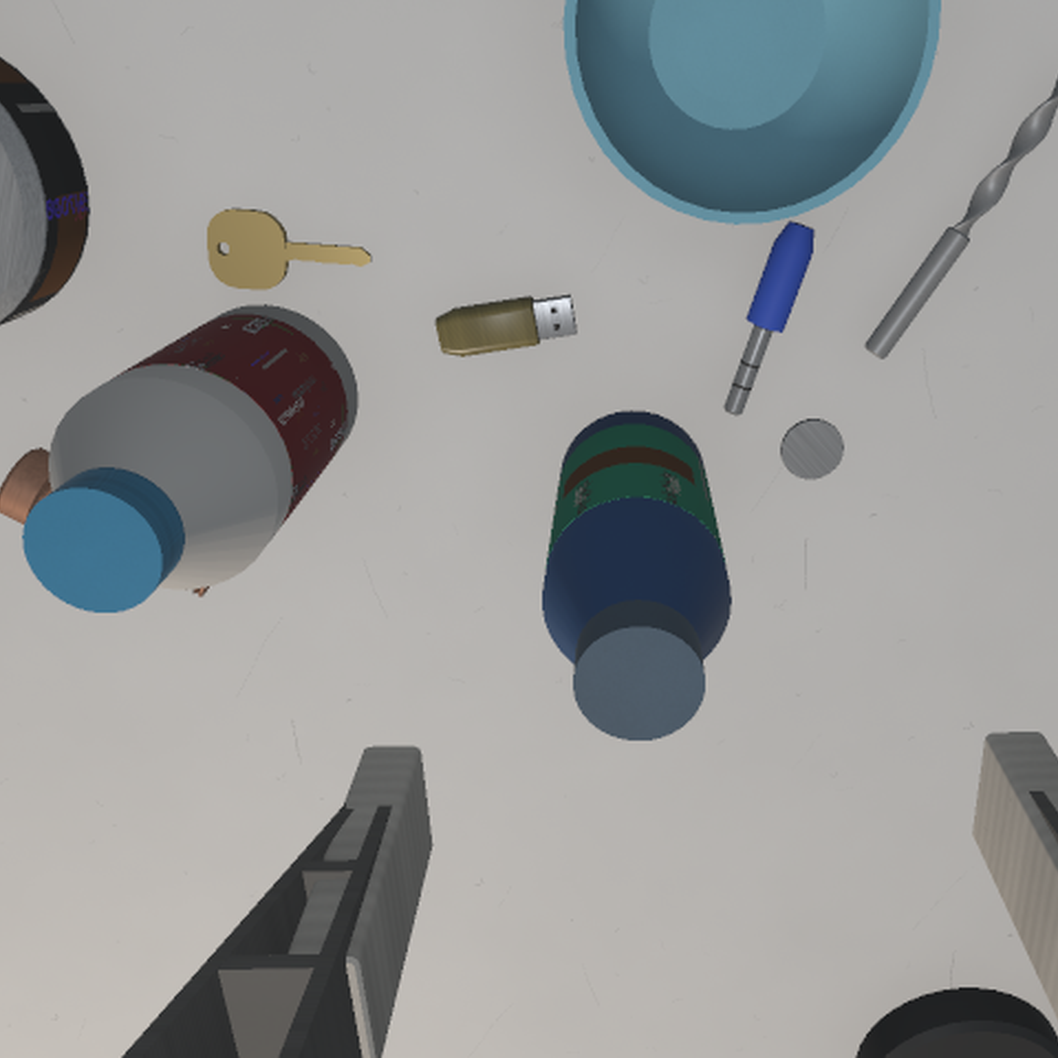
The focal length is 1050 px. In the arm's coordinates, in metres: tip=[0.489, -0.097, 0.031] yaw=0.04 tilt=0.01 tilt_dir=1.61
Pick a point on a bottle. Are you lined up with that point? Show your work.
Bottle: pixel (635, 574)
Spot straight below the gripper: (671, 530)
Error right in the image ≈ -0.009 m
Error up in the image ≈ -0.005 m
Image right, in the arm's axes = (cos(yaw), sin(yaw)) = (cos(0.04), sin(0.04)) = (0.999, 0.040)
Image up, in the arm's axes = (-sin(yaw), cos(yaw)) = (-0.040, 0.999)
Move = error right · image right + error up · image up = -0.009 · (0.999, 0.040) + (-0.005) · (-0.040, 0.999) = (-0.009, -0.005) m
Target = tip + move = (0.489, -0.097) + (-0.009, -0.005) = (0.480, -0.102) m
Length of the move = √((-0.009)² + (-0.005)²) = 0.010 m
Lined up (within 0.02 m)? 0.010 < 0.02, so yes
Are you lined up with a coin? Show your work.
Coin: pixel (812, 448)
Spot straight below the gripper: (671, 530)
Error right in the image ≈ 0.052 m
Error up in the image ≈ -0.011 m (as if seen from straight overhead; perspective puts the point's pixel above the landing spot)
Image right, in the arm's axes = (cos(yaw), sin(yaw)) = (cos(0.04), sin(0.04)) = (0.999, 0.040)
Image up, in the arm's axes = (-sin(yaw), cos(yaw)) = (-0.040, 0.999)
Move = error right · image right + error up · image up = 0.052 · (0.999, 0.040) + (-0.011) · (-0.040, 0.999) = (0.052, -0.009) m
Target = tip + move = (0.489, -0.097) + (0.052, -0.009) = (0.541, -0.106) m
Length of the move = √(0.052² + (-0.009)²) = 0.053 m
Lined up (within 0.02 m)? 0.053 ≥ 0.02, so no
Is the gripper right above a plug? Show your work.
Plug: pixel (772, 305)
Spot straight below the gripper: (671, 530)
Error right in the image ≈ 0.035 m
Error up in the image ≈ 0.040 m
Image right, in the arm's axes = (cos(yaw), sin(yaw)) = (cos(0.04), sin(0.04)) = (0.999, 0.040)
Image up, in the arm's axes = (-sin(yaw), cos(yaw)) = (-0.040, 0.999)
Move = error right · image right + error up · image up = 0.035 · (0.999, 0.040) + 0.040 · (-0.040, 0.999) = (0.033, 0.041) m
Target = tip + move = (0.489, -0.097) + (0.033, 0.041) = (0.522, -0.056) m
Length of the move = √(0.033² + 0.041²) = 0.053 m
Lined up (within 0.02 m)? 0.053 ≥ 0.02, so no
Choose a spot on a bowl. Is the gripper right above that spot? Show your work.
Bowl: pixel (748, 95)
Spot straight below the gripper: (671, 530)
Error right in the image ≈ 0.027 m
Error up in the image ≈ 0.099 m
Image right, in the arm's axes = (cos(yaw), sin(yaw)) = (cos(0.04), sin(0.04)) = (0.999, 0.040)
Image up, in the arm's axes = (-sin(yaw), cos(yaw)) = (-0.040, 0.999)
Move = error right · image right + error up · image up = 0.027 · (0.999, 0.040) + 0.099 · (-0.040, 0.999) = (0.023, 0.100) m
Target = tip + move = (0.489, -0.097) + (0.023, 0.100) = (0.512, 0.003) m
Length of the move = √(0.023² + 0.100²) = 0.103 m
Lined up (within 0.02 m)? 0.103 ≥ 0.02, so no
